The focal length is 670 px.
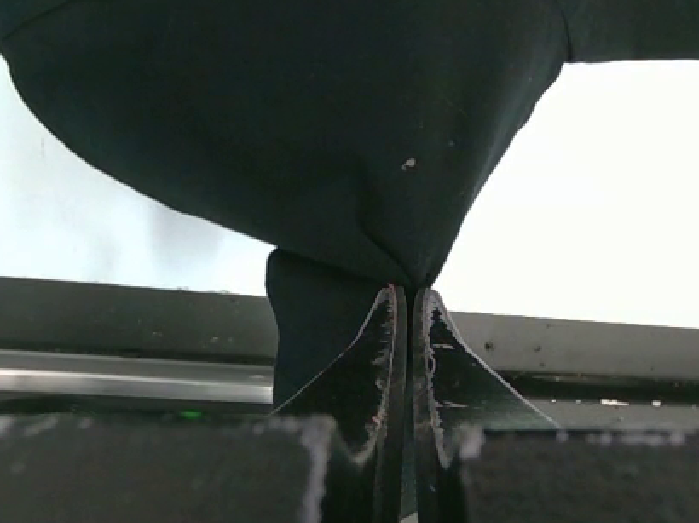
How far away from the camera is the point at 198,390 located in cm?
31.4

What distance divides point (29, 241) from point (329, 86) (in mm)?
151

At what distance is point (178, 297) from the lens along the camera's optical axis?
0.305 m

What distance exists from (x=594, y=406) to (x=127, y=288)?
0.756ft

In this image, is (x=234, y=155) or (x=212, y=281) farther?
(x=212, y=281)

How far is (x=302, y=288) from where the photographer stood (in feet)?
0.677

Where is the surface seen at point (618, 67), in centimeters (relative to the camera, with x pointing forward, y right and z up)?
(29.2, 12.4, 9.0)

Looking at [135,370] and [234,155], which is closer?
[234,155]

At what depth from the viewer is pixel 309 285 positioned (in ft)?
0.673

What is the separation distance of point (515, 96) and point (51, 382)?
0.233 metres

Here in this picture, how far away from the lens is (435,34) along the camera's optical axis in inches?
8.72

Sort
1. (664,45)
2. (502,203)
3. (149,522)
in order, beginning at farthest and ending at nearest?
(502,203) → (664,45) → (149,522)

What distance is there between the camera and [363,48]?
0.223 meters

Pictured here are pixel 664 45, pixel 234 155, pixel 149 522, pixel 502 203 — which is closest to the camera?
pixel 149 522

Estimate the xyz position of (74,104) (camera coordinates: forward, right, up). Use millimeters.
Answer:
(240, -95, 55)

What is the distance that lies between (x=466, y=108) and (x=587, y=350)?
6.40 inches

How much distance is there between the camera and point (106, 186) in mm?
287

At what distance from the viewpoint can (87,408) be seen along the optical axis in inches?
12.14

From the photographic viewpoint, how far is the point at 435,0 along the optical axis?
0.222 metres

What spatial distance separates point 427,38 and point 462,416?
170mm

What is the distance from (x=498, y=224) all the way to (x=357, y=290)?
0.428 ft

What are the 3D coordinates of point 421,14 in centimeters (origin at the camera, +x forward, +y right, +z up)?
(22.1, 2.5, 8.4)

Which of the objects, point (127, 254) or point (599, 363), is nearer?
point (127, 254)
